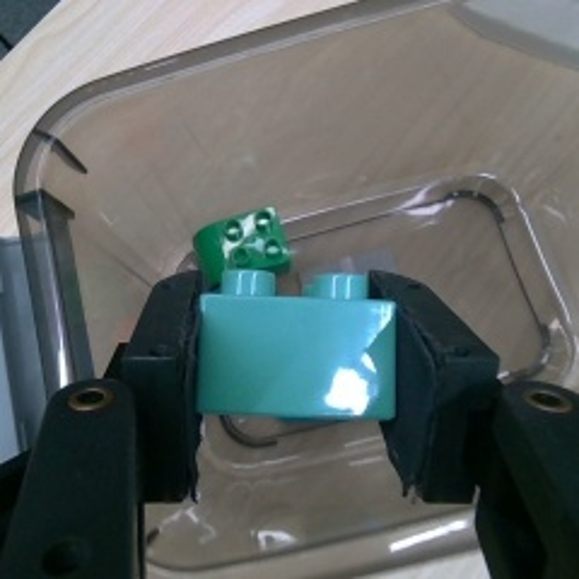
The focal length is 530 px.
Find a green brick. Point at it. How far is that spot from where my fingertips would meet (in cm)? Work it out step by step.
Where the fingertips would meet: at (285, 324), depth ≈ 11.4 cm
Green brick: at (247, 240), depth ≈ 26.6 cm
Ahead = object depth - fingertip depth = 26.6 - 11.4 = 15.2 cm
Right of the fingertips ≈ -0.6 cm
Down from the fingertips ≈ -3.3 cm
Straight-line distance = √(ahead² + right² + down²) = √(15.2² + (-0.6)² + (-3.3)²) = 15.6 cm
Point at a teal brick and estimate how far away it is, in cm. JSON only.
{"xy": [293, 358], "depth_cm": 9.2}
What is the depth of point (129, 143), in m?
0.196
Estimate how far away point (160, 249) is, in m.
0.275
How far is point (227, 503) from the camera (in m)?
0.259
